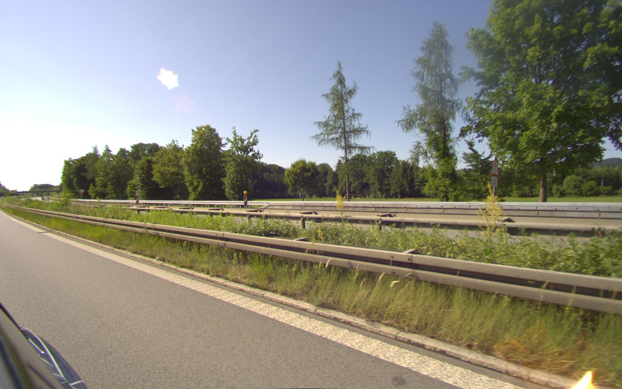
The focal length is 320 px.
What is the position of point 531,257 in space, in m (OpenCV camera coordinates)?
(2.76, 0.76, 3.96)

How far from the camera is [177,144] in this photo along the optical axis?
46.9 metres

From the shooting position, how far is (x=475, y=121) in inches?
698

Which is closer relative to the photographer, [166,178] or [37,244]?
[37,244]

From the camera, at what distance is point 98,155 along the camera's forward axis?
2890 inches

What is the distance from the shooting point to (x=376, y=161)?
2460 cm

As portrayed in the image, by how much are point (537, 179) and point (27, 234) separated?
25.3 metres

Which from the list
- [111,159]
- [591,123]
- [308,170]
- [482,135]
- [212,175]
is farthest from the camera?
[111,159]

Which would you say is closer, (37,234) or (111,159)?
(37,234)

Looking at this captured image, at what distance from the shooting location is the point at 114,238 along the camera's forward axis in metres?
9.93

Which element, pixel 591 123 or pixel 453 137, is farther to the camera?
pixel 453 137

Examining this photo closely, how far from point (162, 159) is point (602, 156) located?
47.1 m

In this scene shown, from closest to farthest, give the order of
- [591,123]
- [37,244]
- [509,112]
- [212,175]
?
[37,244] → [591,123] → [509,112] → [212,175]

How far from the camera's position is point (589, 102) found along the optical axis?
1344 cm

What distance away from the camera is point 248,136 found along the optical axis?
33818 millimetres

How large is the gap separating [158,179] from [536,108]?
1771 inches

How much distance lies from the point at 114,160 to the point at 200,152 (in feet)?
117

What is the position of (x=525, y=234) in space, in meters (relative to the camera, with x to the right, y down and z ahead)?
(2.93, 0.54, 4.33)

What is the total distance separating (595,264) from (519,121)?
15.0m

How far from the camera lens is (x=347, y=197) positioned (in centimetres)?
2504

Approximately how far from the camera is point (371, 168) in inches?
980

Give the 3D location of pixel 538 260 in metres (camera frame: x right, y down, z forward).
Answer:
(2.56, 0.72, 3.57)

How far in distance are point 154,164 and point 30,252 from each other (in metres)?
44.8
